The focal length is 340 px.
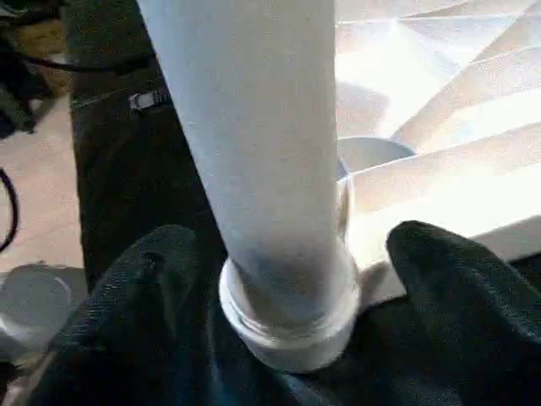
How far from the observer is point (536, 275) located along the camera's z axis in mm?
175

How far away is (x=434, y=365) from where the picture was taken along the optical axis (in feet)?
0.49

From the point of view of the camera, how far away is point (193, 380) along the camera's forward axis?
6.04 inches

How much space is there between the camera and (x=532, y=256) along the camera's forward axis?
0.18m

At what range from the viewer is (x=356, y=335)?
0.535ft

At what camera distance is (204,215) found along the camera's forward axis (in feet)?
0.72

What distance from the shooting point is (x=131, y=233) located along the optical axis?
21.4 cm

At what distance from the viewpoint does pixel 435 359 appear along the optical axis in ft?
0.50

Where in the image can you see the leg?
[254,144]
